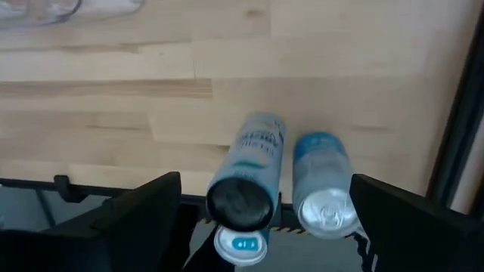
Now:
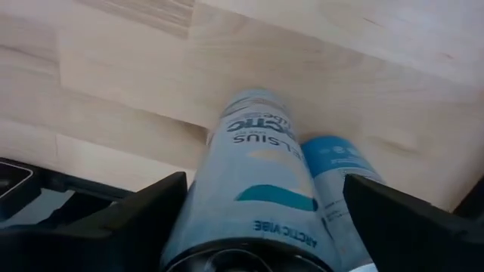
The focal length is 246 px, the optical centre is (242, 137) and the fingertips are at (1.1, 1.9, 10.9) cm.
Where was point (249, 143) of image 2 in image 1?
[242, 146]
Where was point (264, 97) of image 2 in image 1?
[261, 120]
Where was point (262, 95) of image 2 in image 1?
[259, 118]
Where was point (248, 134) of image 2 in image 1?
[243, 142]
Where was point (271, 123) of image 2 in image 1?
[257, 135]
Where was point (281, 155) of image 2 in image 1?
[255, 152]
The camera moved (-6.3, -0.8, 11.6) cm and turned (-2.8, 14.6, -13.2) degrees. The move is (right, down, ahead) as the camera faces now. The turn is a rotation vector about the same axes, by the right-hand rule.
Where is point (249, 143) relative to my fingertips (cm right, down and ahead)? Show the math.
In image 1: (242, 146)
Lens distortion: small
Without the rotation = (242, 146) rotated by (2.8, -14.6, 13.2) degrees = (178, 126)
Shift in x = 178 - 249 = -71 px
Pixels from centre = 178 - 242 = -64 px
Depth = (focal length * move right - pixels from centre * move ahead) / shift = (246 * (-6.3) - (-64) * 11.6) / (-71) = (-1549.8 - (-742.4)) / (-71) = -807.4 / (-71) = 11.4 cm
Right of the camera = (x - centre x) * depth / focal length = (249 - 242) * 11.4 / 246 = 0.3 cm
Down from the camera = (y - centre y) * depth / focal length = (143 - 137) * 11.4 / 246 = 0.3 cm
From the fingertips = (right, down, depth) - fingertips = (0.3, 0.3, 11.4) - (1.1, 1.9, 10.9) = (-0.8, -1.6, 0.5) cm
Between the fingers? maybe
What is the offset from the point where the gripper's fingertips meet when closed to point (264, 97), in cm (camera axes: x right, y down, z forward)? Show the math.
In image 1: (261, 120)
Lens distortion: small
Without the rotation = (261, 120) rotated by (2.8, -14.6, 13.2) degrees = (203, 105)
Shift in x = 203 - 264 = -61 px
Pixels from centre = 203 - 242 = -39 px
Depth = (focal length * move right - pixels from centre * move ahead) / shift = (246 * (-6.3) - (-39) * 11.6) / (-61) = (-1549.8 - (-452.4)) / (-61) = -1097.4 / (-61) = 18.0 cm
Right of the camera = (x - centre x) * depth / focal length = (264 - 242) * 18.0 / 246 = 1.6 cm
Down from the camera = (y - centre y) * depth / focal length = (97 - 137) * 18.0 / 246 = -2.9 cm
From the fingertips = (right, down, depth) - fingertips = (1.6, -2.9, 18.0) - (1.1, 1.9, 10.9) = (0.5, -4.8, 7.1) cm
Between the fingers? no
